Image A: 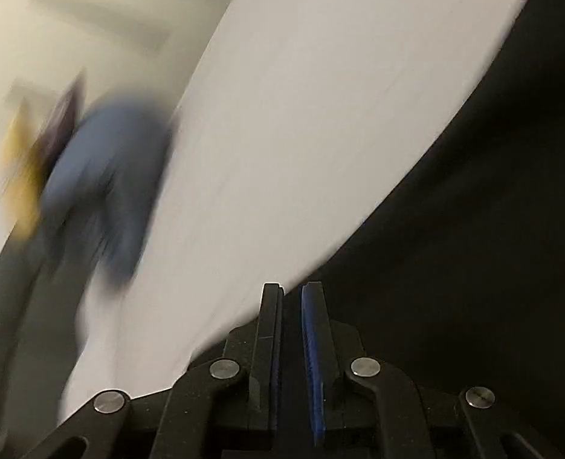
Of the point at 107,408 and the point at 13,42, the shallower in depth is the point at 107,408.
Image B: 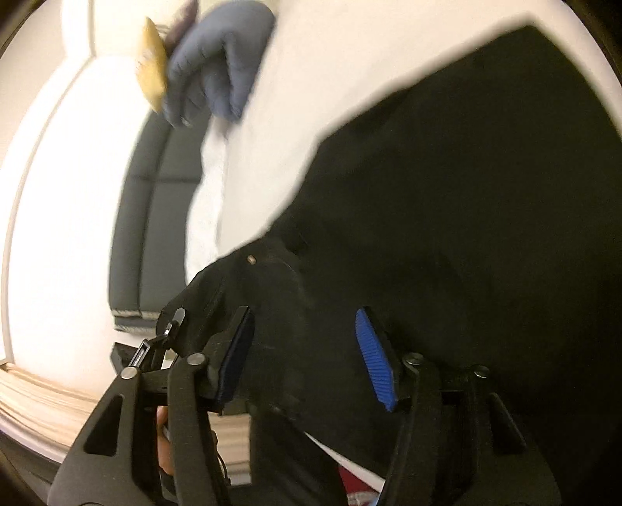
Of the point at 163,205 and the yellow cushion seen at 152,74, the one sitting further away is the point at 163,205.
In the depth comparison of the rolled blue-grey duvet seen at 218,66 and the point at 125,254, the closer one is the rolled blue-grey duvet seen at 218,66.
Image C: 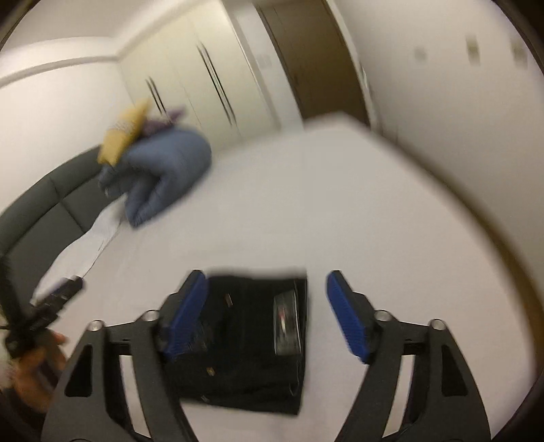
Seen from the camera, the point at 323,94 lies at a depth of 2.55 metres.
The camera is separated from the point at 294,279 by 0.32 metres.
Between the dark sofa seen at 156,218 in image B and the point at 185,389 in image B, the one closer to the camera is the point at 185,389 in image B.
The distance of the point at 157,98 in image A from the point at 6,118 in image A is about 1.22 metres.
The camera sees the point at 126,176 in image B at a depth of 1.21 metres.
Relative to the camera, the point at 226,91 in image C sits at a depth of 2.05 metres.
